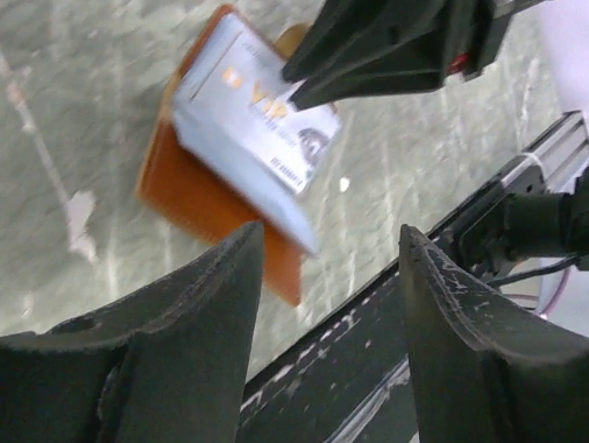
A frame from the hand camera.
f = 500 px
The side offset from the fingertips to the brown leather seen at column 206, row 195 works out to 7 cm to the left.
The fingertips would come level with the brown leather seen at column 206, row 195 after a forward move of 7 cm.
